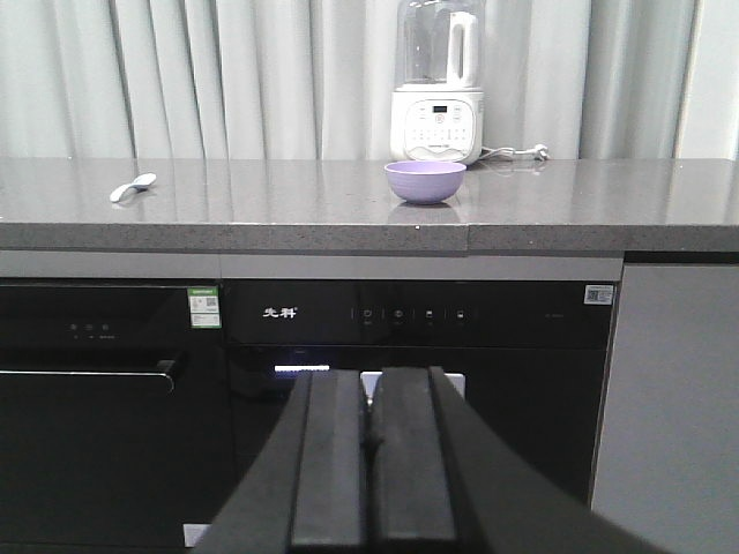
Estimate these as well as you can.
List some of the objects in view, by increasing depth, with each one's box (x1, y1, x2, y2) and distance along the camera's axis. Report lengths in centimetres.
- purple bowl: [385, 160, 466, 204], 89.1 cm
- black built-in oven: [223, 279, 615, 502], 89.5 cm
- black built-in oven: [0, 279, 237, 553], 95.0 cm
- white spoon: [110, 173, 156, 203], 105.2 cm
- white blender: [390, 0, 484, 165], 120.1 cm
- white curtain: [0, 0, 739, 159], 140.7 cm

